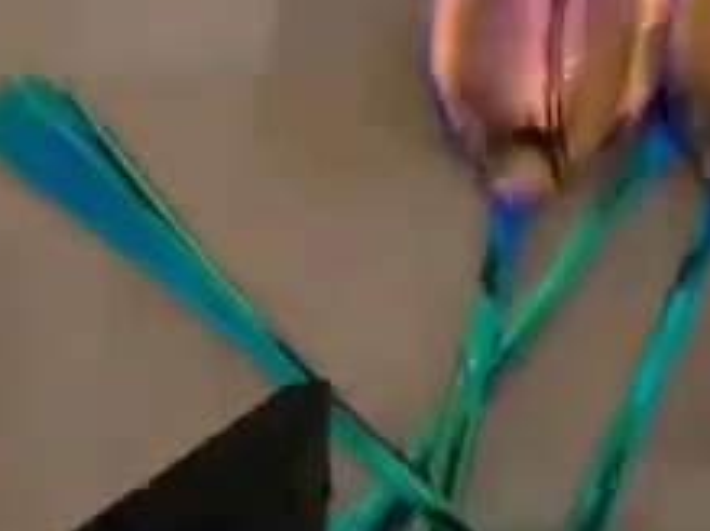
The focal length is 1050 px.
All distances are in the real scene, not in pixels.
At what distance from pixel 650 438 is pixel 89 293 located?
99mm

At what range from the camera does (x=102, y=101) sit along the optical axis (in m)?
0.200

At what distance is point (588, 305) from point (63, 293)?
0.092 metres

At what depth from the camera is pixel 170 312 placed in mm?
185

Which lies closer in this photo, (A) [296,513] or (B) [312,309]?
(A) [296,513]

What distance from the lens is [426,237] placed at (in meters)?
0.182

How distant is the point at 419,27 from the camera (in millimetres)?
194

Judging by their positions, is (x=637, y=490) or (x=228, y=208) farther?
(x=228, y=208)

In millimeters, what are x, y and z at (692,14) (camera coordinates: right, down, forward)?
(54, -40, 166)

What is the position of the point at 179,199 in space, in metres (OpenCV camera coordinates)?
(-0.031, -0.012, 0.191)

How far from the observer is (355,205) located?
0.186 metres

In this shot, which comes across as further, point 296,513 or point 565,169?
point 565,169

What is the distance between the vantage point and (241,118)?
19.5 cm

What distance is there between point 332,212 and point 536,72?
1.72 inches

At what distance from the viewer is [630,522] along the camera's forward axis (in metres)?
0.162

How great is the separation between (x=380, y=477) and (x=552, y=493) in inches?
1.08

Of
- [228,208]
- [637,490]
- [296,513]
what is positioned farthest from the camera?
[228,208]

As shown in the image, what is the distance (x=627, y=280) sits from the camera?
0.570 ft

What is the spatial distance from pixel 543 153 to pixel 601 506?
0.057 meters

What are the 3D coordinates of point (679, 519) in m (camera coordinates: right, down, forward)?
(0.050, 0.039, 0.161)

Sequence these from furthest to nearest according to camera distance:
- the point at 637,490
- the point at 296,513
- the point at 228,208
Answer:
1. the point at 228,208
2. the point at 637,490
3. the point at 296,513

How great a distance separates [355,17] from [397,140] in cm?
2.7

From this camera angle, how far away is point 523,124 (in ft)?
0.554
